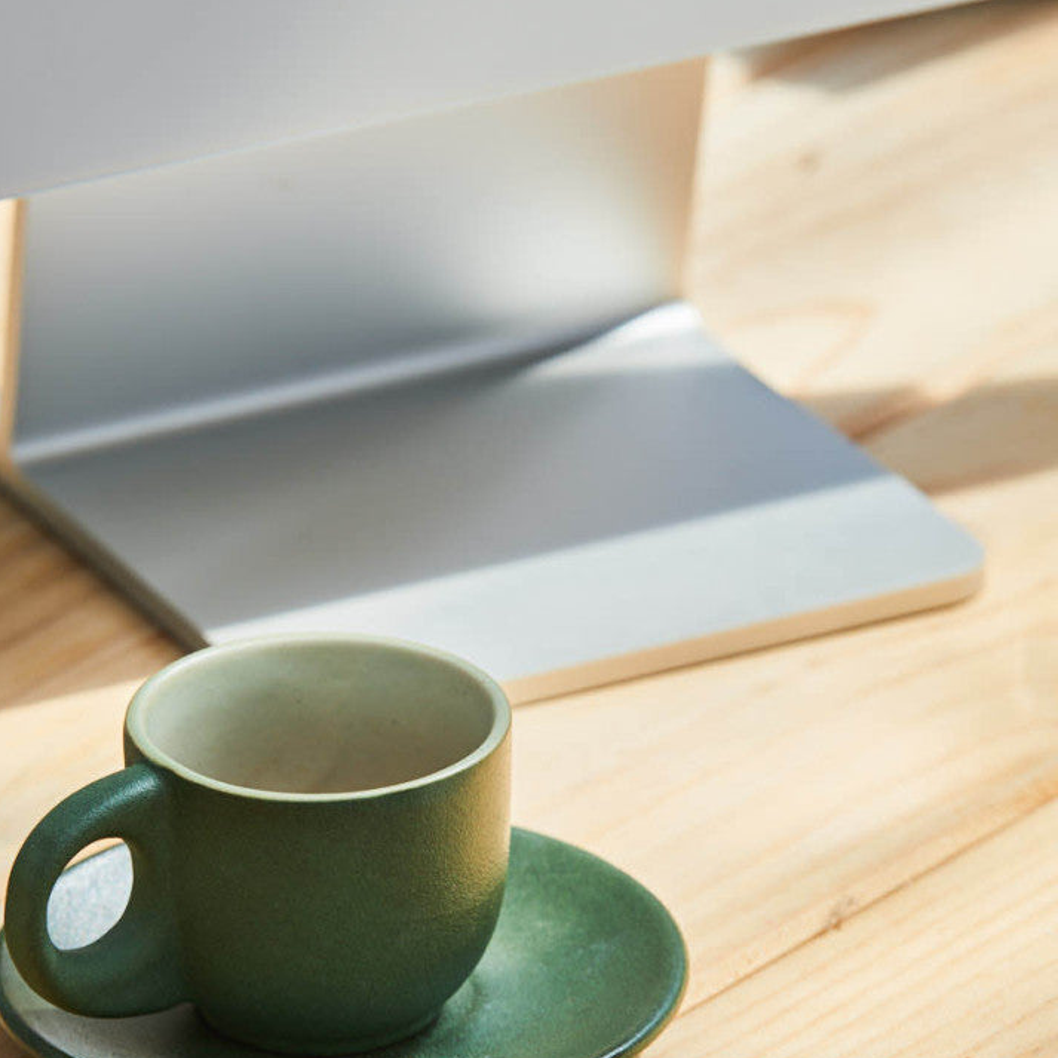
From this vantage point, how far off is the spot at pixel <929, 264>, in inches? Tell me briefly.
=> Approximately 37 inches.
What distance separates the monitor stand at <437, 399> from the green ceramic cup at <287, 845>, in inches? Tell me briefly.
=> Approximately 11 inches.
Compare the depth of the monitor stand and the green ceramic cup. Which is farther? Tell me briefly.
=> The monitor stand is deeper.
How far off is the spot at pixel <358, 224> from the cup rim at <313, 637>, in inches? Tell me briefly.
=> Somewhere around 8 inches.
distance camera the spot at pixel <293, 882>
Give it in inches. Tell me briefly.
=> Approximately 23 inches.
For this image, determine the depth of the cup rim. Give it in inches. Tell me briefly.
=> Depth: 25 inches.
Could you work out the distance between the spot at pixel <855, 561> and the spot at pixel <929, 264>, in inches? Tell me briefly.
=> Just about 8 inches.
